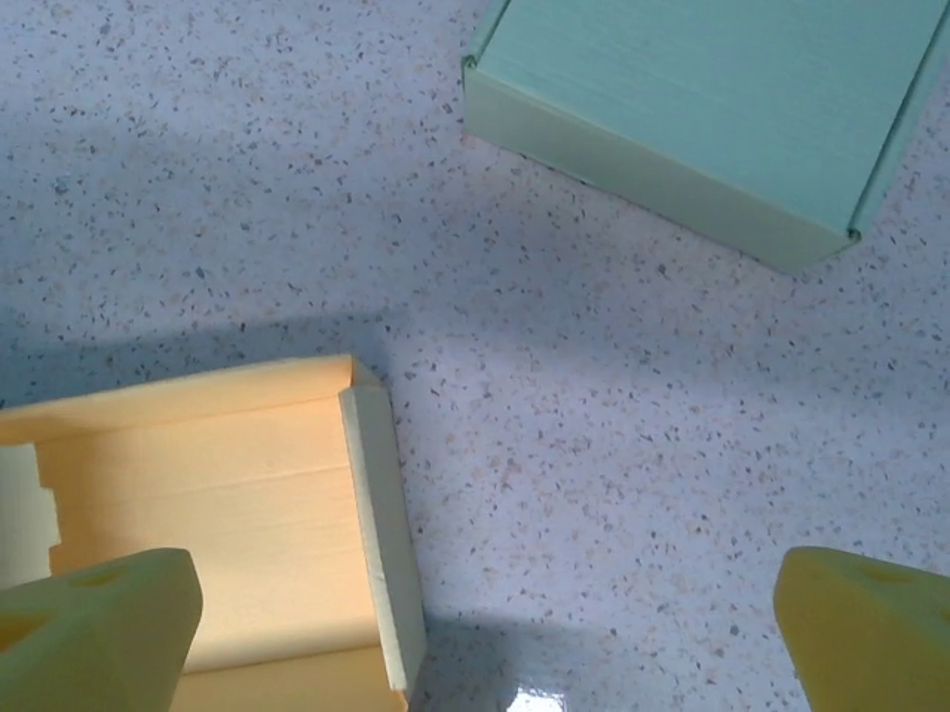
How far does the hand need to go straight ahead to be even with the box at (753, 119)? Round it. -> Roughly 15 cm.
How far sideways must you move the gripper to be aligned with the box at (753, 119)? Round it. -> Right by 9 cm.
